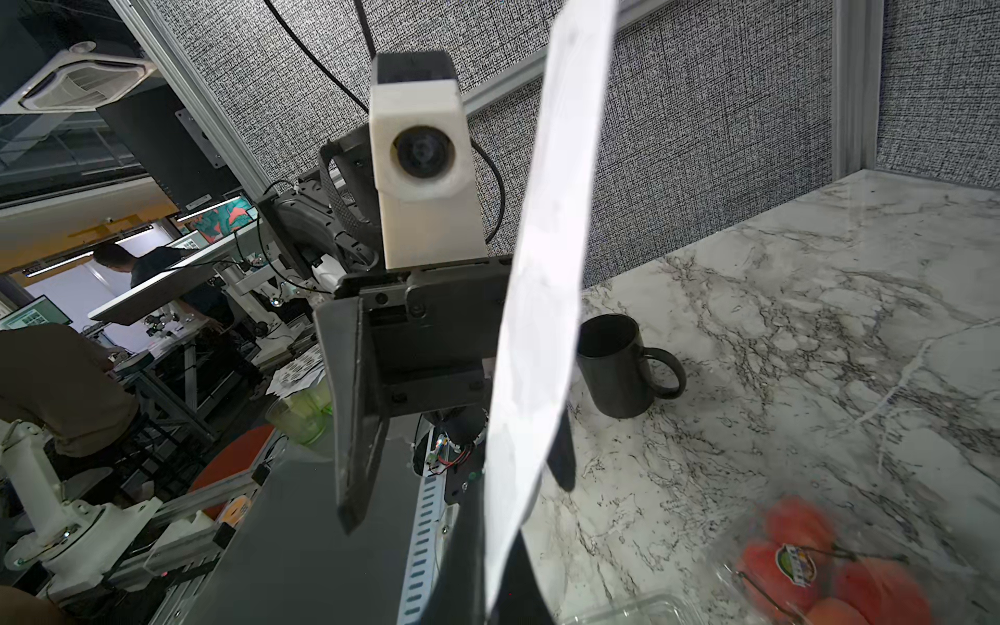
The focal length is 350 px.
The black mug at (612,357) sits 41.2cm from the camera.
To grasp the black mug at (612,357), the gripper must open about 9.4cm.
